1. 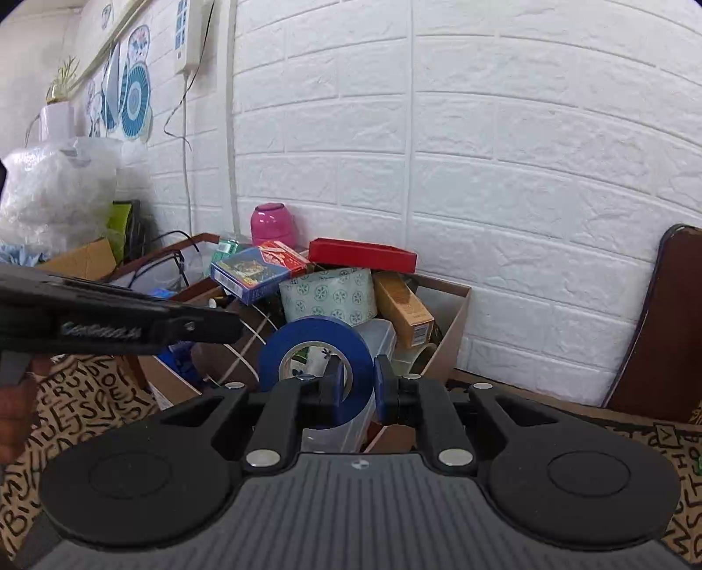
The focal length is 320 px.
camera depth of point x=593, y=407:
32 cm
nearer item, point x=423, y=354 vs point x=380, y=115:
point x=423, y=354
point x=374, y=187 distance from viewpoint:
41 cm
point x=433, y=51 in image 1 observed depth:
31 cm
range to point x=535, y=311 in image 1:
36 cm
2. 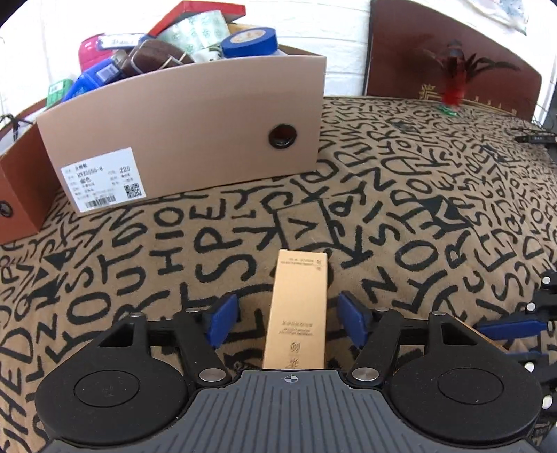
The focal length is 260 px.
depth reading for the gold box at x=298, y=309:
13 cm
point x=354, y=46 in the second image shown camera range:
42 cm
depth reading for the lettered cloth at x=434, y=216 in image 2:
22 cm
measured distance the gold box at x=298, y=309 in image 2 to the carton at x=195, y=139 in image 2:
16 cm
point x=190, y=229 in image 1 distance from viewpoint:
65 cm
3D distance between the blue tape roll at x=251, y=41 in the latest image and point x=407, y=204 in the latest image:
21 cm
